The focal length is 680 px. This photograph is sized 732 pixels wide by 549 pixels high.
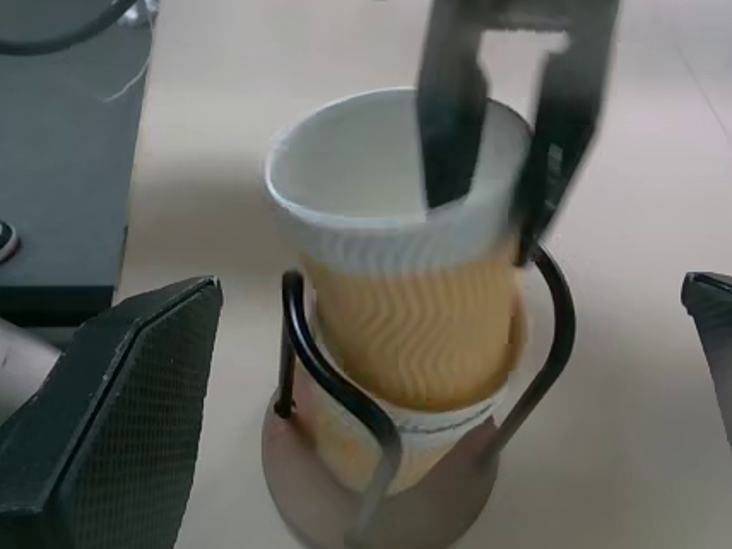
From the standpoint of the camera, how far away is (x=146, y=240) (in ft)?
1.166

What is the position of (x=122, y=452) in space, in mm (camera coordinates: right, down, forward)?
(-24, 18, 69)

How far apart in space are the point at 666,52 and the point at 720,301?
0.492 m

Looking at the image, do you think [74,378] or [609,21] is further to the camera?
[609,21]

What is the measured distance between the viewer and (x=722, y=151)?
45.4cm

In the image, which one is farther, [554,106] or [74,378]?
[554,106]

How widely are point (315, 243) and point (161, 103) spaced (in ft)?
0.952

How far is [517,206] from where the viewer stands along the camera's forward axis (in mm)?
172

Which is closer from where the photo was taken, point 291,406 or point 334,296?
point 334,296

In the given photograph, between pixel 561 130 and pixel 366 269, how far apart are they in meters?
0.058

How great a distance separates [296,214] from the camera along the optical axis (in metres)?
0.159

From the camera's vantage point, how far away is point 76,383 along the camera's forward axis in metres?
0.070

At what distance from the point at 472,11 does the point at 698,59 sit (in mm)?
429

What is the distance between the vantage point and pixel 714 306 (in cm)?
9.3

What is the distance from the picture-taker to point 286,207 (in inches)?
6.34

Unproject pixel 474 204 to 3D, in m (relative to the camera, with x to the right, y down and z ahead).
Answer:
(0.026, -0.017, 0.158)

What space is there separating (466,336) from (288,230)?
0.059 meters

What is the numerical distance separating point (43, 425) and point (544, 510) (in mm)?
277

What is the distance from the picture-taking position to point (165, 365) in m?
0.080

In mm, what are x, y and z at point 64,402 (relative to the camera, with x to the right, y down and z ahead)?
(-29, 12, 67)

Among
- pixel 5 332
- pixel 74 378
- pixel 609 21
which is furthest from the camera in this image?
pixel 5 332

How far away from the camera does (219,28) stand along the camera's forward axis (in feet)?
1.493

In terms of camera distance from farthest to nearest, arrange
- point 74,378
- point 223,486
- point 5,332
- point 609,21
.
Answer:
point 5,332 > point 223,486 > point 609,21 > point 74,378
